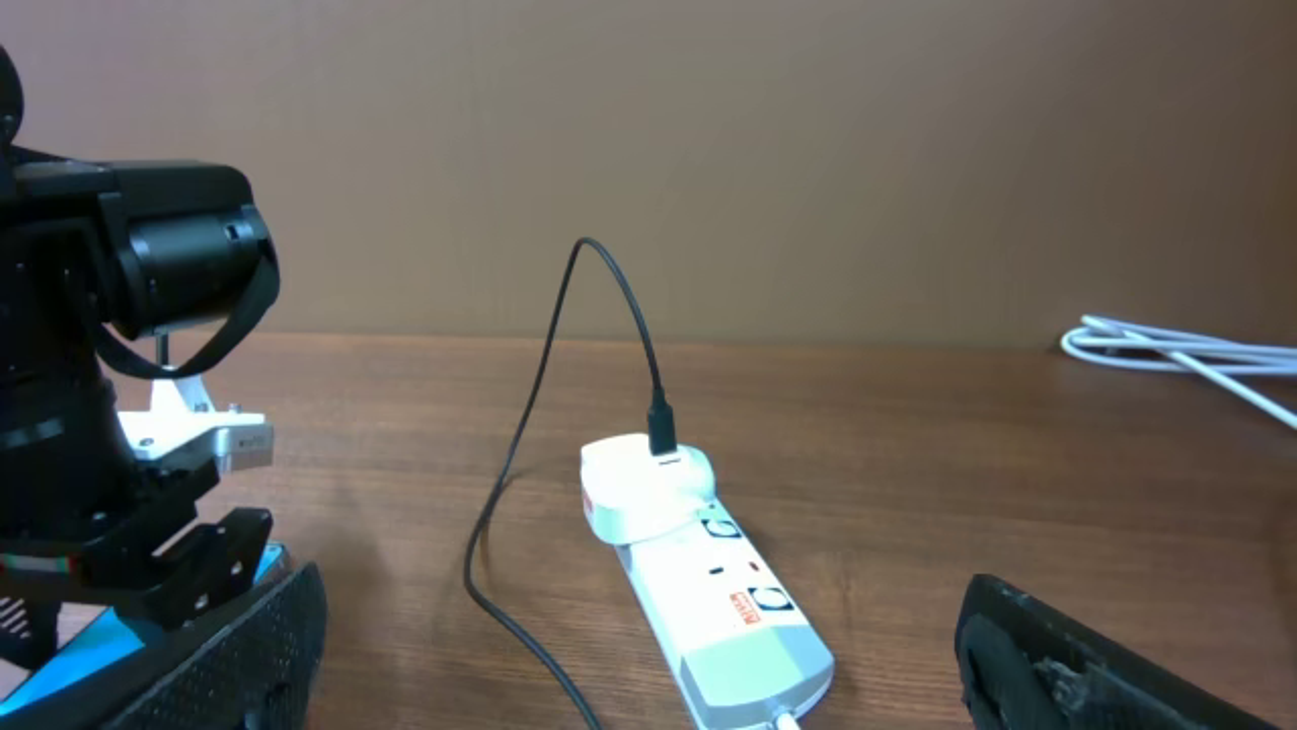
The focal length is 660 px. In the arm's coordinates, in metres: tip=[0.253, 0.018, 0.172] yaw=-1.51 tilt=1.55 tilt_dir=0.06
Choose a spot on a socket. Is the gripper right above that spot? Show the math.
Socket: at (716, 609)
Spot straight below the gripper: below the picture
Offset right in the picture ≈ 0.031 m
Offset up in the picture ≈ 0.155 m
Picture right, in the arm's axes = (cos(yaw), sin(yaw)) = (cos(-1.51), sin(-1.51)) = (0.061, -0.998)
Picture up, in the arm's axes = (-sin(yaw), cos(yaw)) = (0.998, 0.061)
Move = offset right * picture right + offset up * picture up = 0.031 * (0.061, -0.998) + 0.155 * (0.998, 0.061) = (0.157, -0.021) m
Goal = tip + move = (0.253, 0.018) + (0.157, -0.021) = (0.410, -0.003) m
Distance to move = sqrt(0.157^2 + (-0.021)^2) = 0.158 m
Lined up (within 0.02 m)? 0.158 >= 0.02, so no
